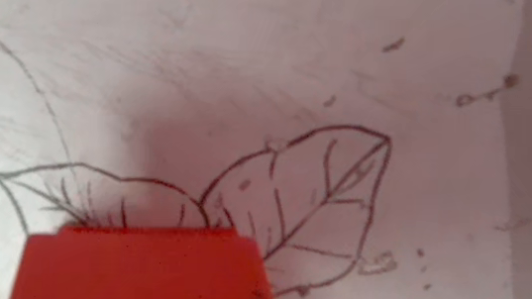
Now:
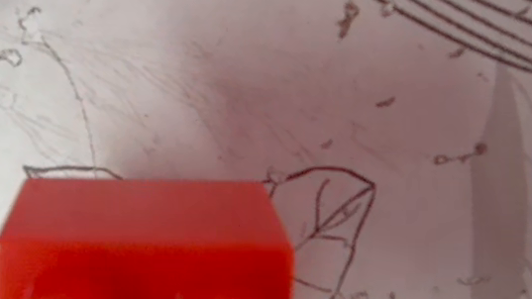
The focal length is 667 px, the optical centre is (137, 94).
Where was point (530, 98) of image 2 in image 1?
out of view
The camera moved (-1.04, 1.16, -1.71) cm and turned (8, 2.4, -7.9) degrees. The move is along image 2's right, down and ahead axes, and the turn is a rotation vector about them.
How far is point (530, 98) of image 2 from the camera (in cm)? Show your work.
Same point in image 1: out of view, so can't triangulate
Depth by eye ~ 12.4 cm
